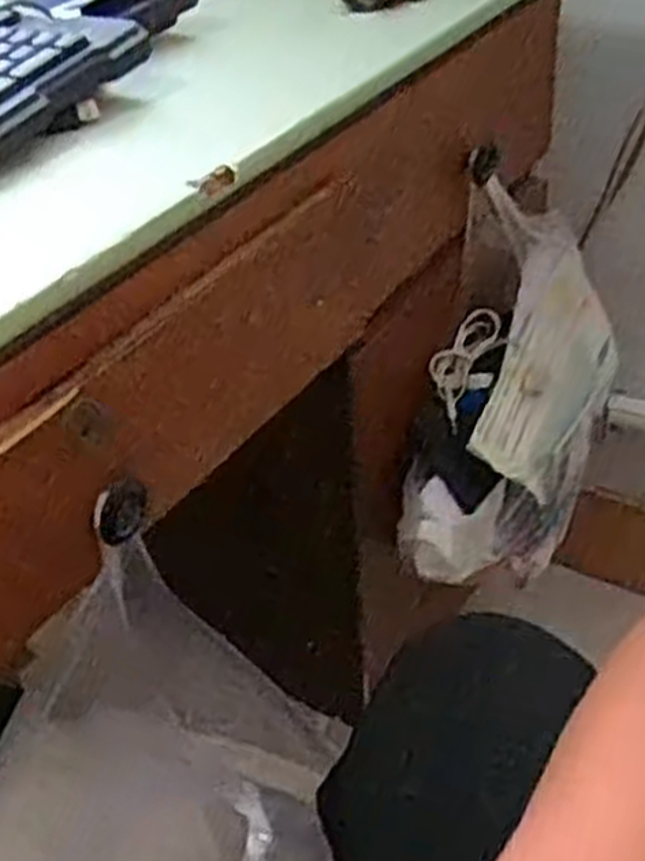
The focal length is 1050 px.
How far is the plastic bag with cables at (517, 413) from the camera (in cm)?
82.4
